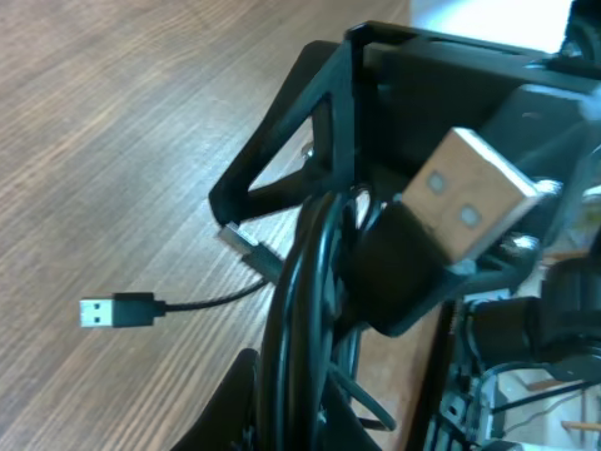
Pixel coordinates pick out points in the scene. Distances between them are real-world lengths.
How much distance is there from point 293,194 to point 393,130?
46mm

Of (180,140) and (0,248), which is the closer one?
(0,248)

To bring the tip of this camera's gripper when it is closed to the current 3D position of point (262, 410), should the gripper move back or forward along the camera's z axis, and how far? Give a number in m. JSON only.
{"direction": "back", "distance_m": 0.029}

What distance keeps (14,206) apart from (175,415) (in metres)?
0.159

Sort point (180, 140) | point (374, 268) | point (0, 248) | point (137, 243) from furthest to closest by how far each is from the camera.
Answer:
point (180, 140) → point (137, 243) → point (0, 248) → point (374, 268)

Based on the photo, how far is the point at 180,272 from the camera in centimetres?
27.6

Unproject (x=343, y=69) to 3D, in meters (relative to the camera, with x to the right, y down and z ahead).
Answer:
(0.016, -0.057, 0.150)

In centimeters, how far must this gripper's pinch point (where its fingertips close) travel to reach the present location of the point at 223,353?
19.7

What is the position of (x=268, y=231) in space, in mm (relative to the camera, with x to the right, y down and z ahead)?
(-26, 5, 329)

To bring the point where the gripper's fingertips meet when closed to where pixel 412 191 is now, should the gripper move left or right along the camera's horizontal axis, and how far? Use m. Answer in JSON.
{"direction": "right", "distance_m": 0.034}

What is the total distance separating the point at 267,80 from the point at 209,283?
199mm

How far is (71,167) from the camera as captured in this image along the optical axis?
25.2cm

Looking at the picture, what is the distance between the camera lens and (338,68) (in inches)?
5.83

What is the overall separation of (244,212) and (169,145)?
0.579 ft

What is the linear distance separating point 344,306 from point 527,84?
0.080m

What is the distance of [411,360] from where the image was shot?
384 mm

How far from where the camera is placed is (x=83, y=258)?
241 millimetres

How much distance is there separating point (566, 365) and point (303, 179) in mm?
289

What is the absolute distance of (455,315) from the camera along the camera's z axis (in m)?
0.410

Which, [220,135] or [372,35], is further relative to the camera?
[220,135]

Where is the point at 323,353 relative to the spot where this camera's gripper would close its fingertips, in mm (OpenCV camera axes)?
(9, -11, -23)

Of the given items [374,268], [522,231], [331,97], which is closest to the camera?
[374,268]

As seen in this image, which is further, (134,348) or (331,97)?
(134,348)

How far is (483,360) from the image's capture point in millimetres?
391

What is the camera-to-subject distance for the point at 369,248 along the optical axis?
0.339ft

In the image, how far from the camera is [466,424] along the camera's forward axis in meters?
0.371

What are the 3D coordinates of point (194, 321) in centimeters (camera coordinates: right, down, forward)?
(-7.2, 6.5, 27.2)
